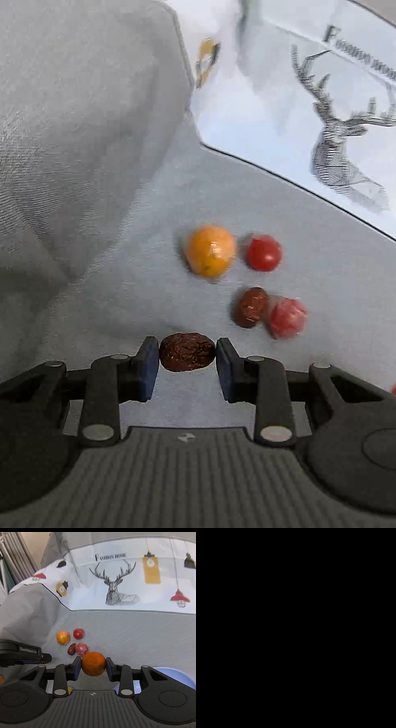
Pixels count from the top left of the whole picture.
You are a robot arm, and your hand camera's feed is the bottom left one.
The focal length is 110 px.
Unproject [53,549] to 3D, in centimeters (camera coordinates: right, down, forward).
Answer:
(-24.8, -47.0, 48.8)

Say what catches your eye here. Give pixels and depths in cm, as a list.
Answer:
- red tomato (78, 633): 30.3 cm
- yellow-orange citrus (63, 637): 29.8 cm
- blue bowl (185, 676): 14.8 cm
- orange (93, 663): 13.1 cm
- pink-red wrapped fruit (81, 648): 26.1 cm

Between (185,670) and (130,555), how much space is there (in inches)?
16.40

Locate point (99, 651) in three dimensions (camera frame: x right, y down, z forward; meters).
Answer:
(0.004, 0.051, 0.273)

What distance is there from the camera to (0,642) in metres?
0.099

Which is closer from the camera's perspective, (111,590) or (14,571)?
(111,590)

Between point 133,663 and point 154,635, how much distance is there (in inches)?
3.72

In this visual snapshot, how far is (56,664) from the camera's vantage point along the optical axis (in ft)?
0.899

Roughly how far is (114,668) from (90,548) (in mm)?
470

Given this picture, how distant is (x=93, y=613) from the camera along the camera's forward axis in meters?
0.380

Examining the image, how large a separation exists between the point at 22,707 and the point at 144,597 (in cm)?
40.7

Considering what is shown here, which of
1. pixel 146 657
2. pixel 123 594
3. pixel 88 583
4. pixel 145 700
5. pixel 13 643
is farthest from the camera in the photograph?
pixel 88 583

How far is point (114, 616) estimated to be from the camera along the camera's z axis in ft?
1.130

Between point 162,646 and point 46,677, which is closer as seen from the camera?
point 46,677

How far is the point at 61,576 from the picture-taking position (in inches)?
15.72

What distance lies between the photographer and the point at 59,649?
0.308 metres

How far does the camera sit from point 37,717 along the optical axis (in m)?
0.031

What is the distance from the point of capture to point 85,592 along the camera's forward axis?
465 mm
